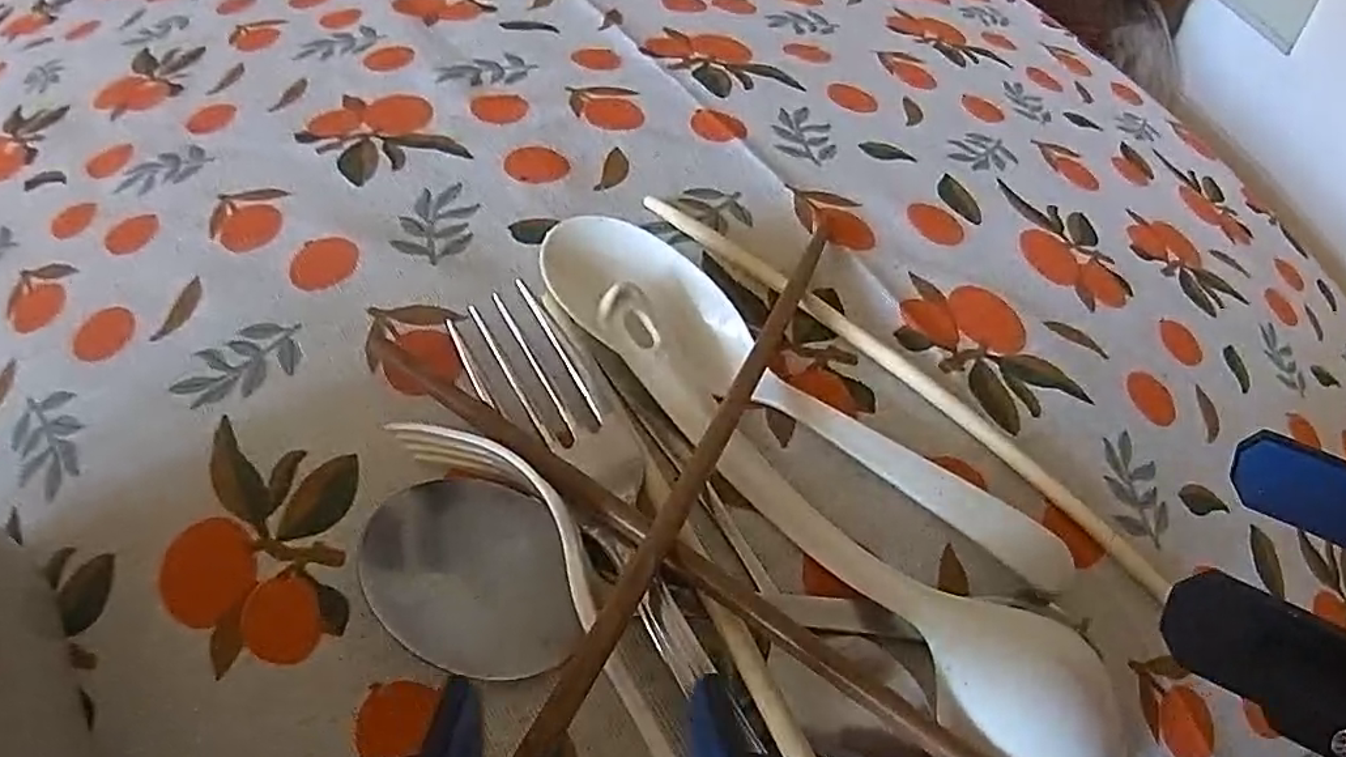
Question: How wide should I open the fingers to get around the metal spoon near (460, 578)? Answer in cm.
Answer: 4.2 centimeters.

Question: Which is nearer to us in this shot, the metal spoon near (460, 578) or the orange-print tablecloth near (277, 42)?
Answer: The metal spoon.

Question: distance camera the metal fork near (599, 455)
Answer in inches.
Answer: 7.3 inches.

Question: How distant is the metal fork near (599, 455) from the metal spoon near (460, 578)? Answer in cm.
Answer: 4.3 centimeters.

